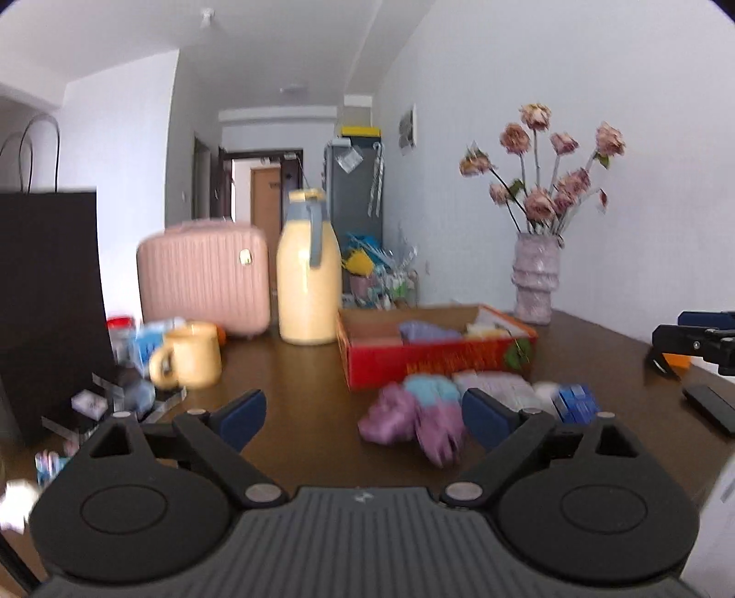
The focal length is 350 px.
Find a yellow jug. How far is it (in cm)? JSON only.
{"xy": [309, 281], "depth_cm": 67.7}
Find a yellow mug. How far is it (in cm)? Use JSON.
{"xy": [191, 354], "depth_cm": 48.1}
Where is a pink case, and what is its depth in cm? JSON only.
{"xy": [205, 278], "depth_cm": 66.7}
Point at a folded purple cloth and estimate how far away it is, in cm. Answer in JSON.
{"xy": [425, 330], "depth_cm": 66.3}
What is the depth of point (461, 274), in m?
1.761
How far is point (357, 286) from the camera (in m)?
3.091
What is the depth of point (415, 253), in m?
2.447
